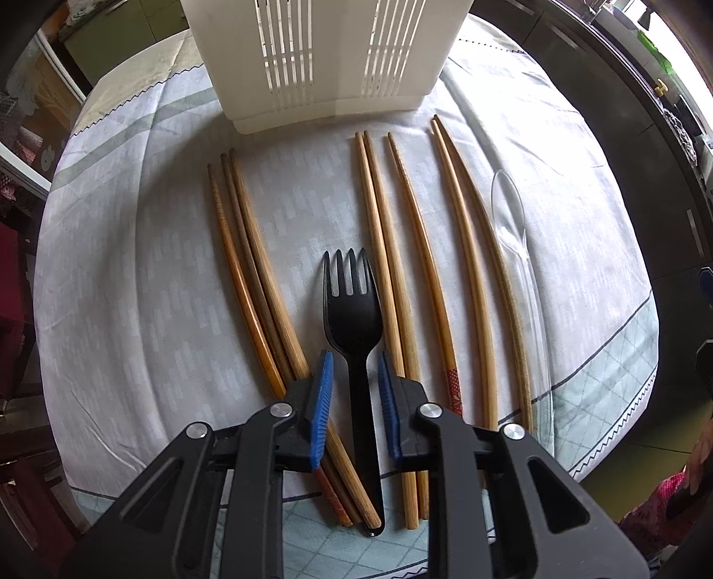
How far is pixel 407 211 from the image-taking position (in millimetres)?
148

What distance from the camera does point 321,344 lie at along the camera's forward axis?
0.13m

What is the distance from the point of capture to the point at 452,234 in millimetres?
149

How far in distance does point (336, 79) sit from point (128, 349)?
200mm

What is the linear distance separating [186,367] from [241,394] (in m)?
0.04

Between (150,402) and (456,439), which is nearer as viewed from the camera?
(456,439)

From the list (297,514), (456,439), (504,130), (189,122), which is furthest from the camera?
(504,130)

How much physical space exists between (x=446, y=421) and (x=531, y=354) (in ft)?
0.35

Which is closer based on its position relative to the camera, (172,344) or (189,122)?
(172,344)

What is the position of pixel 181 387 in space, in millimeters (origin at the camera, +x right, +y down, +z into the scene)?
(-95, 52, 122)

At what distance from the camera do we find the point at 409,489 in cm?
12.0

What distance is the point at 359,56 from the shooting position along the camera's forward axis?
0.345 ft

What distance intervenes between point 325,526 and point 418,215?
0.618ft

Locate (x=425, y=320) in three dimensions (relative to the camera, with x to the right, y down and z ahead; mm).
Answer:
(37, 15, 140)

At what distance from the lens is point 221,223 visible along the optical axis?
0.446 feet

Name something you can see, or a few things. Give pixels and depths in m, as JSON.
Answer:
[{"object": "white caddy", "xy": [325, 57], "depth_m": 0.102}]

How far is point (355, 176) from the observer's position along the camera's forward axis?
0.15 m

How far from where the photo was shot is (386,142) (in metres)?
0.16
